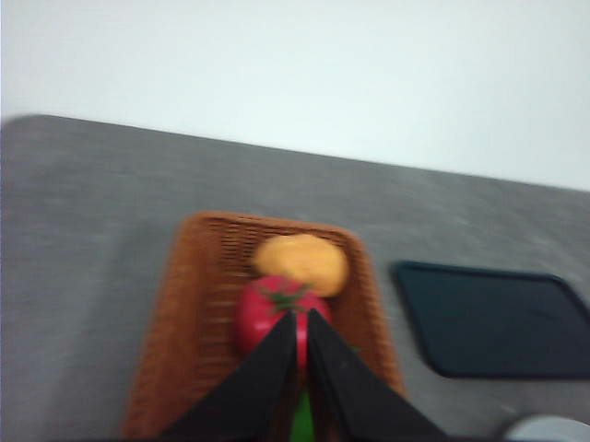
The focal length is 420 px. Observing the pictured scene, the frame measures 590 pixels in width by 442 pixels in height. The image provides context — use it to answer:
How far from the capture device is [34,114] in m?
0.644

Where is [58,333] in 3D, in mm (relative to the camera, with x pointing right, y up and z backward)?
(-211, -97, -365)

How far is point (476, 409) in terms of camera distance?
40.0cm

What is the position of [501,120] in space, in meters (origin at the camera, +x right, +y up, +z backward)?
(0.362, 0.184, -0.762)

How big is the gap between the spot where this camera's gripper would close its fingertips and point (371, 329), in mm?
264

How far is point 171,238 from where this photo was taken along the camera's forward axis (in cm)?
49.1

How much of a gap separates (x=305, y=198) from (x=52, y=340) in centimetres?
37.3

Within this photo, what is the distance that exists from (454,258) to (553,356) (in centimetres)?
16.9

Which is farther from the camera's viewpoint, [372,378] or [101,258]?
[101,258]

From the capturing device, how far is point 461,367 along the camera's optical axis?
16.83 inches

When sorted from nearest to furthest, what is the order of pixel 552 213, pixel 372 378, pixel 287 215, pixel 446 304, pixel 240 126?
pixel 372 378 < pixel 446 304 < pixel 287 215 < pixel 240 126 < pixel 552 213

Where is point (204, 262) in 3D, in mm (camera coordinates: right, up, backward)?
(-100, -43, -430)

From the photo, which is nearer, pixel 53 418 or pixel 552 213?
pixel 53 418

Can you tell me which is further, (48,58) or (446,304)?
(48,58)

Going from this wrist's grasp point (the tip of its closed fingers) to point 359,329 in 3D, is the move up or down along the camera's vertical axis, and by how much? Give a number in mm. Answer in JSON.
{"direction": "down", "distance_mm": 70}

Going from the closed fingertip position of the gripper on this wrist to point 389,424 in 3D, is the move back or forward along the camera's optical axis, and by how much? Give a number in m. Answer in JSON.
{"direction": "back", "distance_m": 0.054}

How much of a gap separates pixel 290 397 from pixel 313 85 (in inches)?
24.82

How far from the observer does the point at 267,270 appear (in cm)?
41.1

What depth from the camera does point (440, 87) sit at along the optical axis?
70.6 centimetres

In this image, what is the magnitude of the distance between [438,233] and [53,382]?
51.4cm

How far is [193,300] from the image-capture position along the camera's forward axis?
38.5 cm

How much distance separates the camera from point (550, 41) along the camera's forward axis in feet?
2.229

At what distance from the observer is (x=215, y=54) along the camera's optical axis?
0.628 metres

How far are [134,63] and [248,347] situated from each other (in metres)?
0.483

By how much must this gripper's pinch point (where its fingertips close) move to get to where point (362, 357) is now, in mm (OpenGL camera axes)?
(52, -89, -243)

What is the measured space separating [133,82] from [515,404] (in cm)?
64.9

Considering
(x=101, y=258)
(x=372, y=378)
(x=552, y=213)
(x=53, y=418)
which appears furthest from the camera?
(x=552, y=213)
